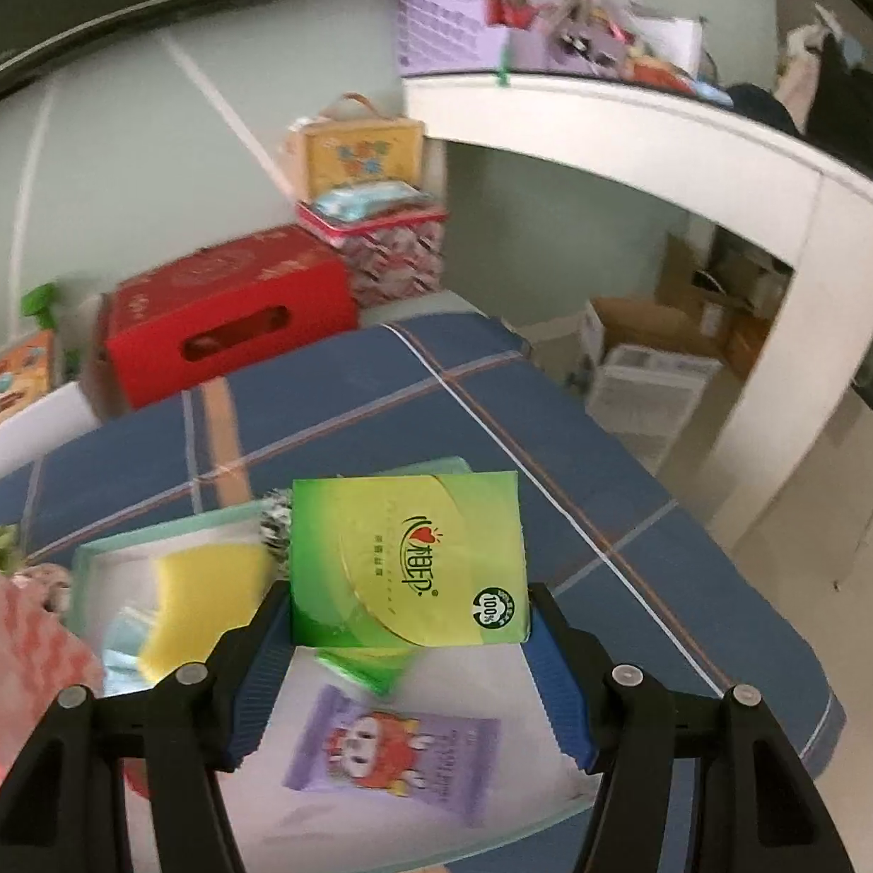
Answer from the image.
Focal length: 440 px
For a person standing where the camera is and facing the same way, which hand, left or right, is nearer to the yellow sponge? Left.
To set a sponge in the opposite half of the image from the yellow sponge, should the robot put it in the right or left half? Right.
If a ripple spread out evenly in all directions from the camera, which object would it pass second, the yellow sponge or the green tissue pack? The yellow sponge.
Is a leftward sweep from the image centre the one that risks meeting the red cardboard box at 213,312? Yes.
